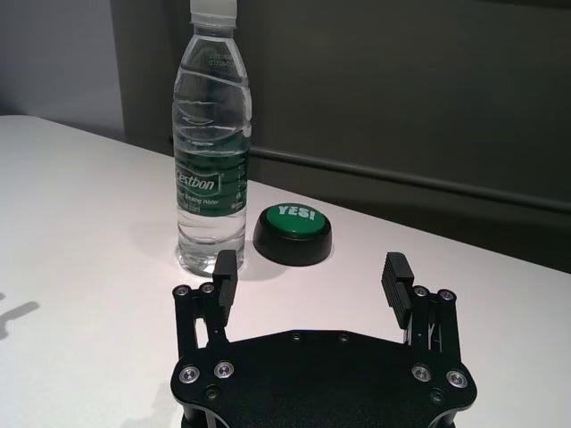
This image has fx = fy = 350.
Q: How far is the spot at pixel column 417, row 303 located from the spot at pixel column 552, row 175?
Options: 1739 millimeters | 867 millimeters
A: 867 millimeters
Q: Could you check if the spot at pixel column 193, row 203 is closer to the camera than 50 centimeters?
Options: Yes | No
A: Yes
